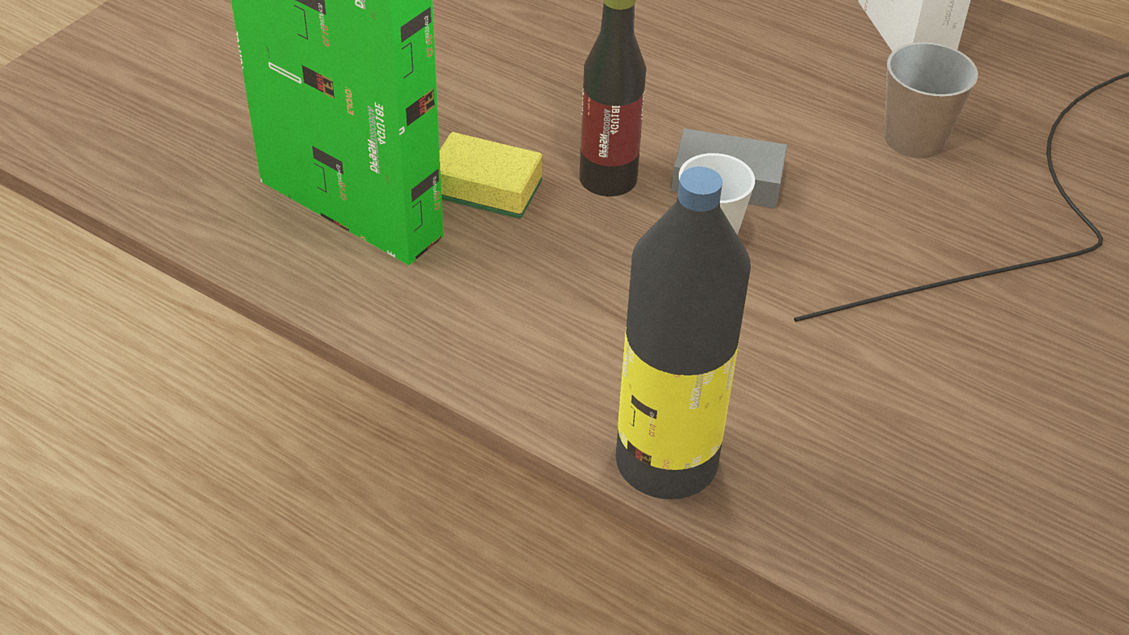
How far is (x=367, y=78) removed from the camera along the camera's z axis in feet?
4.14

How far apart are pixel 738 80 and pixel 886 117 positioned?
0.18m

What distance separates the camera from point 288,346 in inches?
88.18

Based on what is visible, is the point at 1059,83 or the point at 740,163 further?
the point at 1059,83

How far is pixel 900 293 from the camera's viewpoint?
1382 mm

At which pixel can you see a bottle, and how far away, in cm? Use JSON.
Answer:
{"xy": [681, 342], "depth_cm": 107.4}

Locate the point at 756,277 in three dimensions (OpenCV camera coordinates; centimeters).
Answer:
(18.5, -3.8, 139.8)

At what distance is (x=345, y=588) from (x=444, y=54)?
74.1 cm

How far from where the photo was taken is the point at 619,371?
1308 millimetres

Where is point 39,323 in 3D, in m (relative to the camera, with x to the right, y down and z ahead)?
(-0.817, 0.009, 2.260)

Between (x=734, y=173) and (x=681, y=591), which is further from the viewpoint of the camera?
(x=681, y=591)

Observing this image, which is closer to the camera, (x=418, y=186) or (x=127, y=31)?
(x=418, y=186)

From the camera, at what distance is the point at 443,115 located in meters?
1.56

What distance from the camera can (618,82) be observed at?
1373 mm

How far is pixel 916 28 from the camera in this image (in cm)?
159.2

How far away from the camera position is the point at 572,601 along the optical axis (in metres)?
1.93

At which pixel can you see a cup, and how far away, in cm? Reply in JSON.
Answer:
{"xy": [922, 112], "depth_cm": 147.5}

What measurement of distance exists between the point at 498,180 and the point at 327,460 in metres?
0.79

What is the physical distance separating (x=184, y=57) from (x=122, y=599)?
744 millimetres
